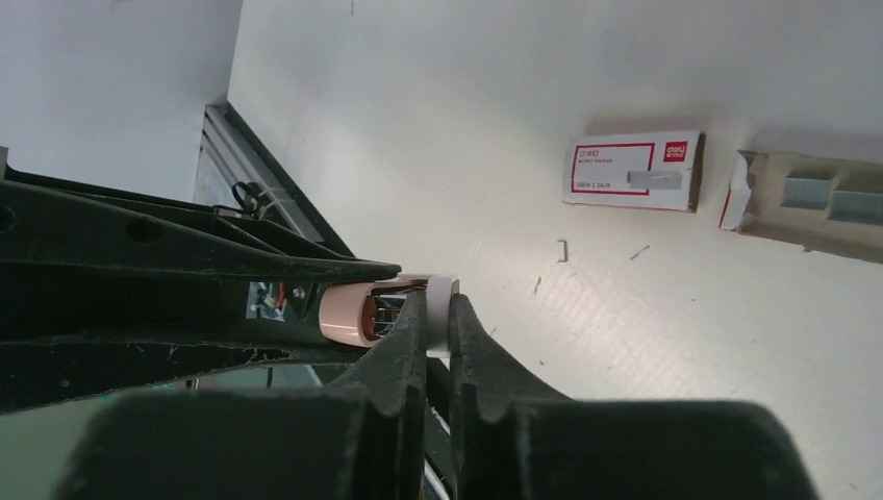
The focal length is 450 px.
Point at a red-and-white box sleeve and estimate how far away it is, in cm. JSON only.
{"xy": [634, 170], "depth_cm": 22.4}
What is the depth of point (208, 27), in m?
0.63
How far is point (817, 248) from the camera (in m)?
0.19
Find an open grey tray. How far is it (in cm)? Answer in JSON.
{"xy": [822, 204], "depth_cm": 18.4}
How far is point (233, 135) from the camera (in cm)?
63.3
